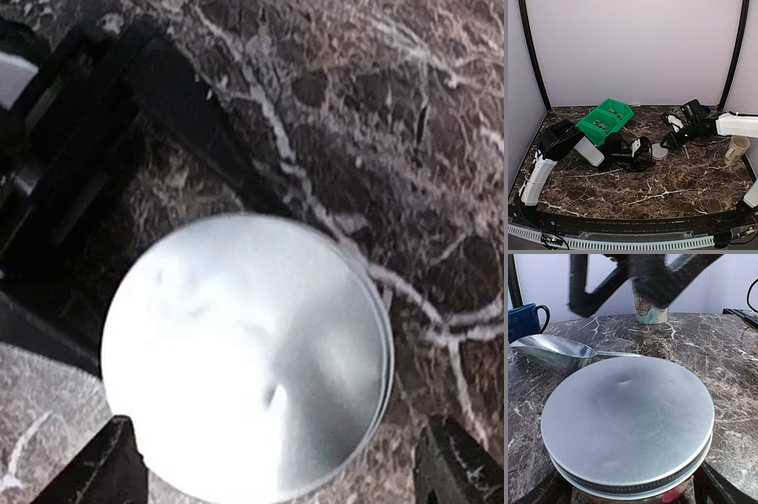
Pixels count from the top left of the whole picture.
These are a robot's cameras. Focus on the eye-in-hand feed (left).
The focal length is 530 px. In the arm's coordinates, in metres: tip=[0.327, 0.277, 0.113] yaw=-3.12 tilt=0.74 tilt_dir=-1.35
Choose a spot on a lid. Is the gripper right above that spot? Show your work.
Lid: at (247, 359)
Where the gripper would land: (304, 413)
Offset right in the image ≈ -0.016 m
Offset up in the image ≈ 0.014 m
Image right, in the arm's axes = (cos(yaw), sin(yaw)) = (cos(-3.12), sin(-3.12)) = (-1.000, -0.022)
Image up, in the arm's axes = (-sin(yaw), cos(yaw)) = (0.022, -1.000)
Move = offset right × image right + offset up × image up = -0.016 × (-1.000, -0.022) + 0.014 × (0.022, -1.000) = (0.016, -0.014) m
Target = tip + move = (0.327, 0.277) + (0.016, -0.014) = (0.343, 0.263) m
Length of the move = √(0.016² + (-0.014)²) = 0.021 m
Lined up (within 0.02 m)? 0.021 ≥ 0.02, so no
